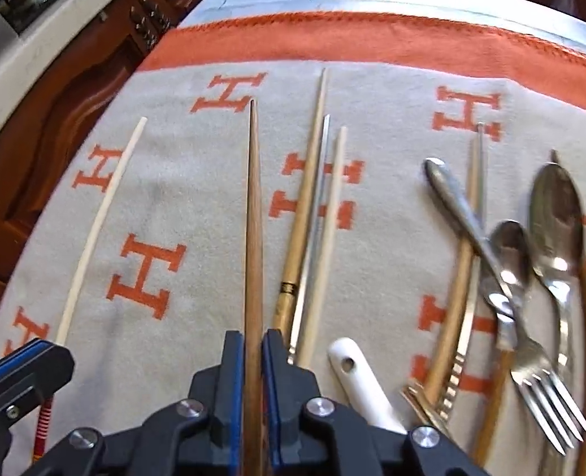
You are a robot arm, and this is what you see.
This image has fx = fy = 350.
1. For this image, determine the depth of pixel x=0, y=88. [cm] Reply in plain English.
That's 21.0 cm.
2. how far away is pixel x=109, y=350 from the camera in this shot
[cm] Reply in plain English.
It's 16.8 cm away.
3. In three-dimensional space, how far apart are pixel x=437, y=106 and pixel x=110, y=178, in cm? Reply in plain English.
Straight line: 23.6 cm.
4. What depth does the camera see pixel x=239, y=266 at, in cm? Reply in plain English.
Roughly 17.7 cm.
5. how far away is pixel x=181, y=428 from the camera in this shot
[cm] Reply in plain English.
Roughly 6.7 cm.
